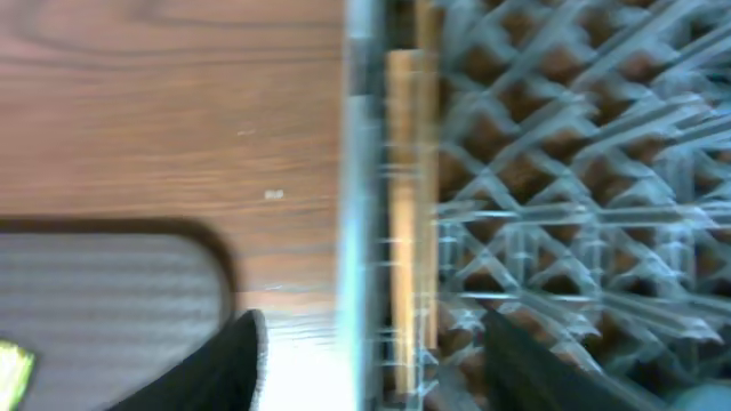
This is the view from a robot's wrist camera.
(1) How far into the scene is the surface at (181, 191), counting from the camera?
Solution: Estimated at 28.6 centimetres.
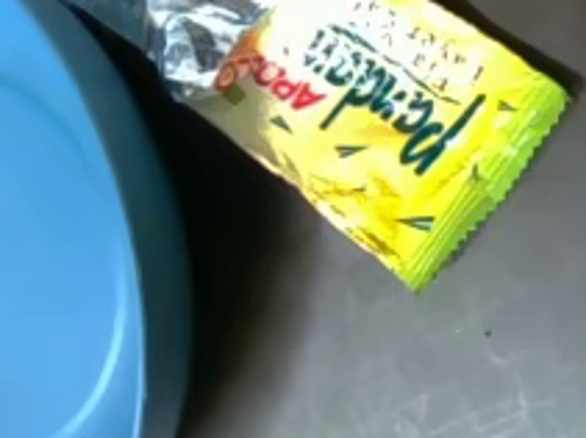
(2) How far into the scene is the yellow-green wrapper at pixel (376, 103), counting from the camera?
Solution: Estimated at 21.2 centimetres.
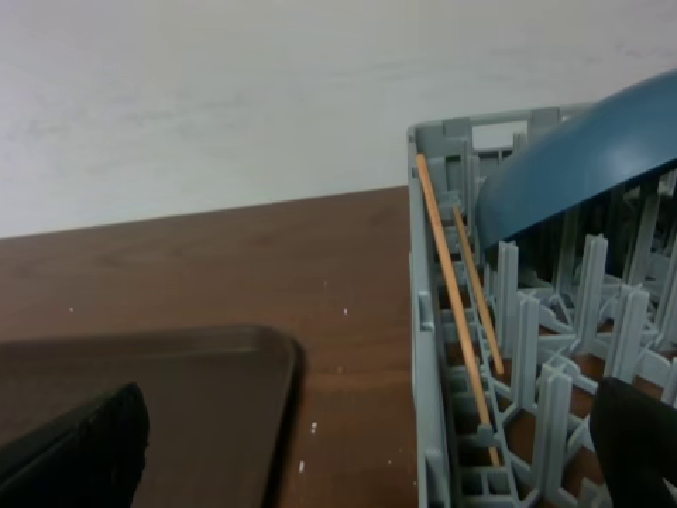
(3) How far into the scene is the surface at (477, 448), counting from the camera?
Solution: Estimated at 25.3 centimetres.
